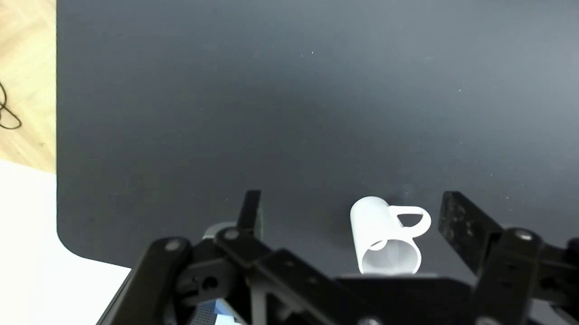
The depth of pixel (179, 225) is 23.5 inches.
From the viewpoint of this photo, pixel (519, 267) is 3.6 inches away.
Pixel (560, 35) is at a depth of 18.1 inches.
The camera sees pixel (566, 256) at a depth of 4.3 inches.
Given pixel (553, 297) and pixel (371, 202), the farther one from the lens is pixel (371, 202).
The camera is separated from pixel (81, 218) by 23.5 inches.
